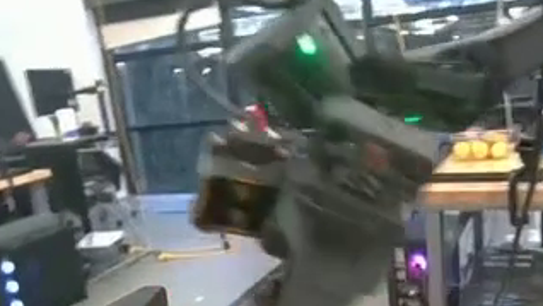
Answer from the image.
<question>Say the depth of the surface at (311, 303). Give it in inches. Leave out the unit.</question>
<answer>8.3</answer>
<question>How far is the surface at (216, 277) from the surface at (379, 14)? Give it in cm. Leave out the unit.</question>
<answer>246.4</answer>
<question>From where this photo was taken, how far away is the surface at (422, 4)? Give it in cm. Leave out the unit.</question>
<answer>439.0</answer>
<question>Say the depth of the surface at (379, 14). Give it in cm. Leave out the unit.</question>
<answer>453.5</answer>
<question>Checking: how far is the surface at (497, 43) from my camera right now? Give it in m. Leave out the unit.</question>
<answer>0.375</answer>
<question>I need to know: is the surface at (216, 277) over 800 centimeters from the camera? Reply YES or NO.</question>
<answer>NO</answer>
